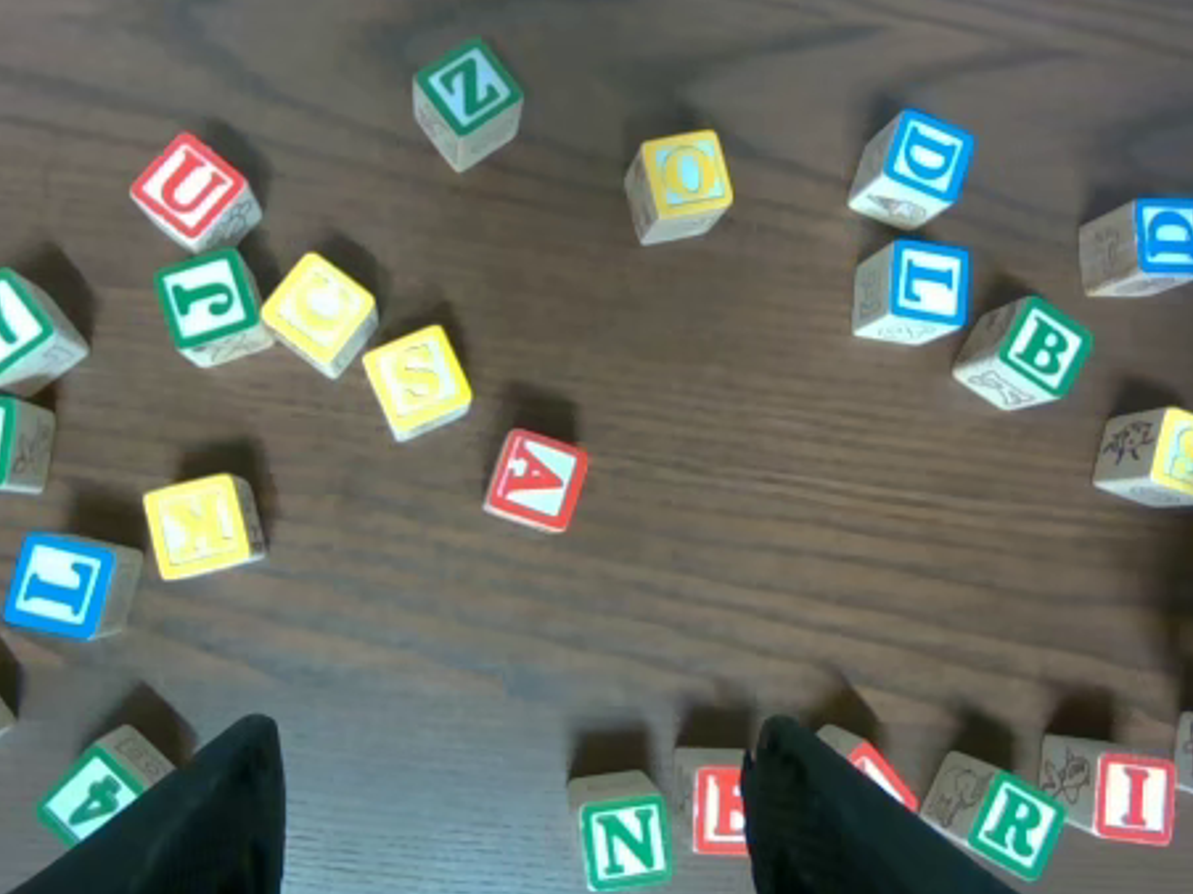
Judging by the image, how wide do you think the block @ (469, 96) is? Give it in inches. Answer: roughly 1.4 inches
Please report the distance between the lens and the block @ (469, 96). Give it in inches. Answer: roughly 12.2 inches
The red-rimmed cube @ (194, 197) is how far from the camera? Give it in inches. Answer: roughly 11.7 inches
